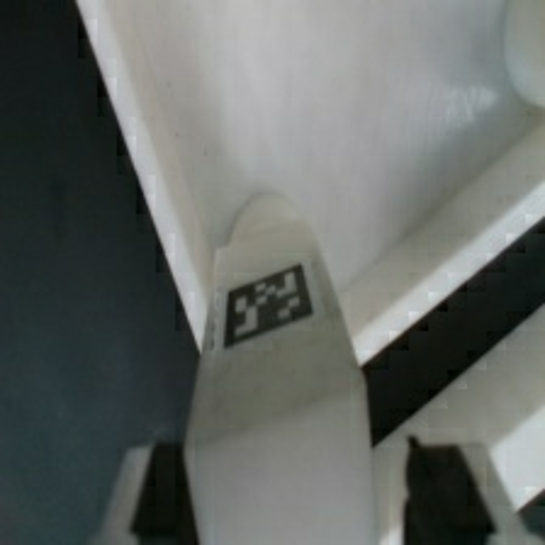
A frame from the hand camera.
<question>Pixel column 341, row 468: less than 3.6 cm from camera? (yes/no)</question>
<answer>no</answer>
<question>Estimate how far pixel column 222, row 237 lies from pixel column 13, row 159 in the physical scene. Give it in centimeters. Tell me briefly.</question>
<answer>approx 7.6 cm</answer>
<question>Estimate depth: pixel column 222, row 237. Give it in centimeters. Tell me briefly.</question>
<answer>Roughly 14.7 cm.</answer>
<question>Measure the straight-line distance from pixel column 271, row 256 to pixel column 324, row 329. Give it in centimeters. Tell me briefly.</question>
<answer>~3.0 cm</answer>
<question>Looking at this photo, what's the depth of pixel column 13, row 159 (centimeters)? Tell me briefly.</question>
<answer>About 13.8 cm from the camera.</answer>
